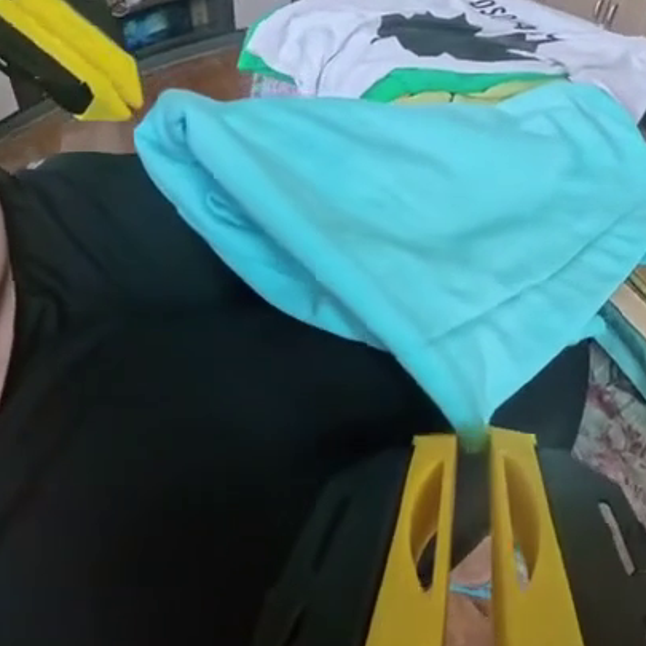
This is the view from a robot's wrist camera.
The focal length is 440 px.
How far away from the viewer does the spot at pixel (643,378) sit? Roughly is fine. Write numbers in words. Three hundred forty millimetres.
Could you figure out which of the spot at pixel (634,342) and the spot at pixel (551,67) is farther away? The spot at pixel (551,67).
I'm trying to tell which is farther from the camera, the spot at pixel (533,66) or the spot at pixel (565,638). The spot at pixel (533,66).
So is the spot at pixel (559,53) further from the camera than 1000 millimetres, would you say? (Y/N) N.
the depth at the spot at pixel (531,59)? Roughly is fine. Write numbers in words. Six hundred thirty-three millimetres.
